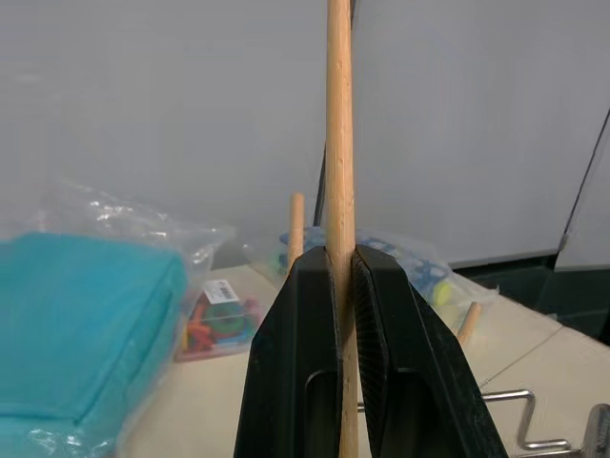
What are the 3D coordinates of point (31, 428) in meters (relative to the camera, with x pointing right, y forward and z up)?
(-0.173, 0.234, -0.125)

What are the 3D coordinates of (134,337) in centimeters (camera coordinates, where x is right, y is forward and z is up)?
(-13.9, 30.3, -8.6)

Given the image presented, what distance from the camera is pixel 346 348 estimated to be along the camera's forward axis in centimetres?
8.9

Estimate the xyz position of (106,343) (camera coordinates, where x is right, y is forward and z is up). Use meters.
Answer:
(-0.154, 0.286, -0.087)

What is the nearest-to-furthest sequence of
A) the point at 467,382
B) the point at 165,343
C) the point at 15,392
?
1. the point at 467,382
2. the point at 15,392
3. the point at 165,343

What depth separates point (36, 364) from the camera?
26.1 cm

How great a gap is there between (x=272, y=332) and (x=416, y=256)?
0.497 metres

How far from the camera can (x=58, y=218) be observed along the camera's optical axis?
0.433 metres

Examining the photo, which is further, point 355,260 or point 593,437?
point 593,437

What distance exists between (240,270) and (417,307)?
1.867ft

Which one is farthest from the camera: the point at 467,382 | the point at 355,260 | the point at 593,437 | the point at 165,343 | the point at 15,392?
the point at 165,343

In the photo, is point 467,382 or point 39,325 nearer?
point 467,382

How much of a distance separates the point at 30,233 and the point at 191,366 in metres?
0.226

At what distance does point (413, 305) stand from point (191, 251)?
1.318 feet

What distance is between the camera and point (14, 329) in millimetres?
285

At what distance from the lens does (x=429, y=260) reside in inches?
21.13

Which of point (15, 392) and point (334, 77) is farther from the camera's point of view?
point (15, 392)

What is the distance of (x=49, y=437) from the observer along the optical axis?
235 millimetres

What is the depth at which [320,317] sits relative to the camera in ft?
0.216

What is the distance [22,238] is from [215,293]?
0.691 ft

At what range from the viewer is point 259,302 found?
0.540 metres

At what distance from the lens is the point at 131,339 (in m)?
0.298

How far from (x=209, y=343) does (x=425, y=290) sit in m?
0.278
